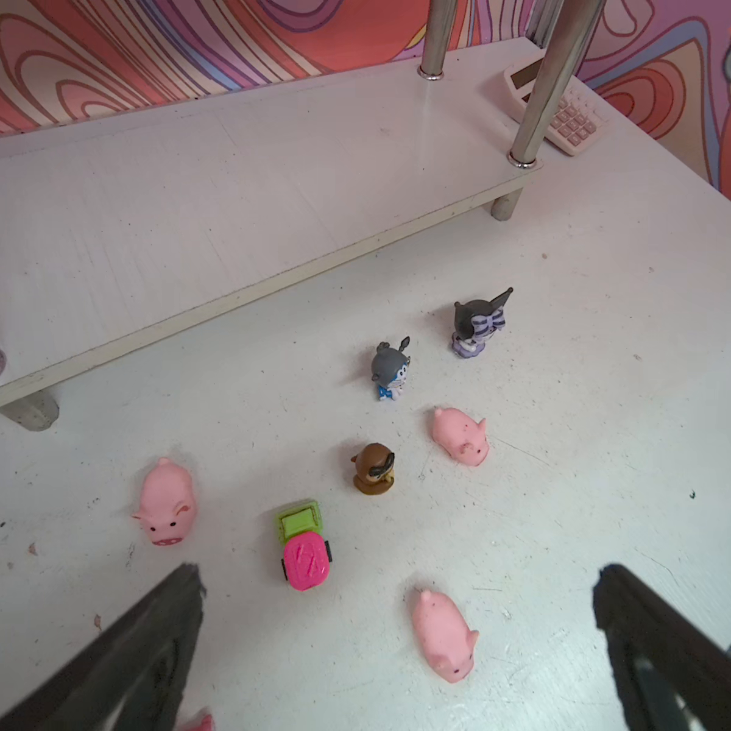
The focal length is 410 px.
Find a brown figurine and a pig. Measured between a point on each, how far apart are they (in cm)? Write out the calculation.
Brown figurine: pixel (374, 468), depth ≈ 26.5 cm
Pig: pixel (445, 635), depth ≈ 24.1 cm
Difference across the image ≈ 9.7 cm
Depth difference = 26.5 - 24.1 = 2.4 cm
Straight-line distance = √(difference across the image² + depth difference²) = √(9.7² + 2.4²) = 10.0 cm
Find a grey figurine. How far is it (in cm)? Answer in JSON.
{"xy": [390, 370], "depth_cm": 30.8}
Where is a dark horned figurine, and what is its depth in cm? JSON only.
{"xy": [477, 320], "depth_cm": 31.9}
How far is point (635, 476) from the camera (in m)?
0.335
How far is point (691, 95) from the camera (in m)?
0.596
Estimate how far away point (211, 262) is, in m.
0.300
